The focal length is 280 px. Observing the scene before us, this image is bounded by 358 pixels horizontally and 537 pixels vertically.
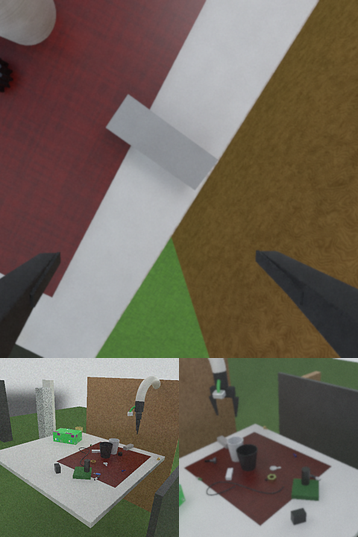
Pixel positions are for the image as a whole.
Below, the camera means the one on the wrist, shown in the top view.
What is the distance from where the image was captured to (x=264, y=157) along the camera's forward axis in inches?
27.47

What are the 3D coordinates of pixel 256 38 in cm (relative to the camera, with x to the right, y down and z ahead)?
(6.5, -12.0, 25.4)

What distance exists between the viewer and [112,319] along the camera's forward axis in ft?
0.928

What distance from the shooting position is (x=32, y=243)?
25.4 cm

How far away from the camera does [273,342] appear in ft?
1.297

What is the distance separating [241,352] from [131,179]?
336mm

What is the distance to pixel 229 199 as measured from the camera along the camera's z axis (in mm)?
741

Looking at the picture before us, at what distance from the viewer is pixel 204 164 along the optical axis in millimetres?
240

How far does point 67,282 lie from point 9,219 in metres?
0.086

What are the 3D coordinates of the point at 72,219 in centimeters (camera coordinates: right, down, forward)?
(-10.2, 3.9, 25.6)

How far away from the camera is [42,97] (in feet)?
0.761

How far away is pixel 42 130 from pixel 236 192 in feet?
1.848

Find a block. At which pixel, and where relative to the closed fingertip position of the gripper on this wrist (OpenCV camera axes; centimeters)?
(161, 142), offset (-0.5, -6.5, 10.2)

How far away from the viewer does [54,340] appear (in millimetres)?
278
